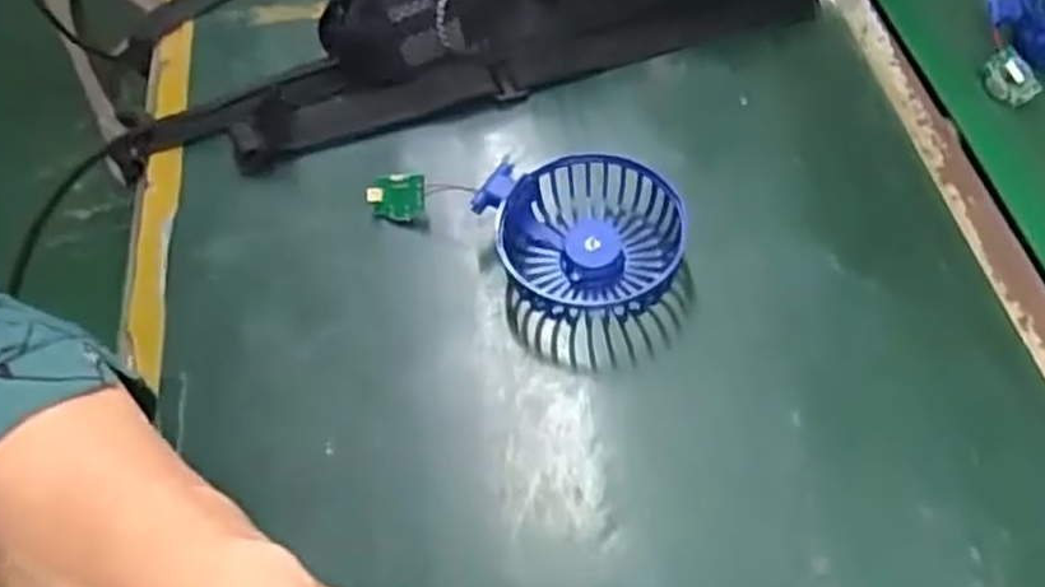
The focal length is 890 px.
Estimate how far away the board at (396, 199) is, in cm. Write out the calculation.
Endpoints: (366, 199), (425, 199)
True span ~ 3.1 cm
Span in pixels = 425 - 366 = 59 px
Distance = focal length * true span / span in pixels = 890 * 3.1 / 59 = 46.8 cm
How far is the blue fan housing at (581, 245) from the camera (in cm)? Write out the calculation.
Endpoints: (495, 235), (685, 235)
True span ~ 9.2 cm
Span in pixels = 685 - 495 = 190 px
Distance = focal length * true span / span in pixels = 890 * 9.2 / 190 = 43.1 cm
